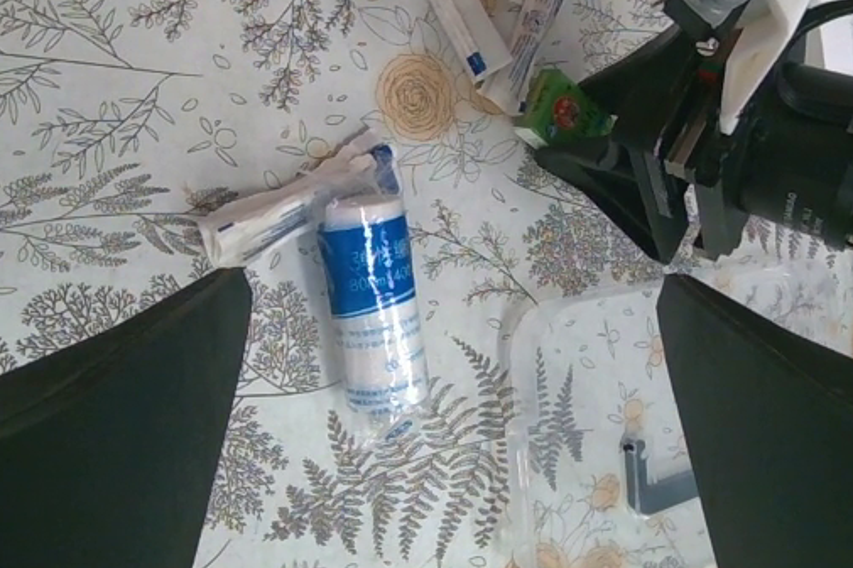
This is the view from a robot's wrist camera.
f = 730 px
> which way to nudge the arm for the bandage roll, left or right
Left.
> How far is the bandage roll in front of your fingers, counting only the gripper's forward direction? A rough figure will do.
0.08 meters.
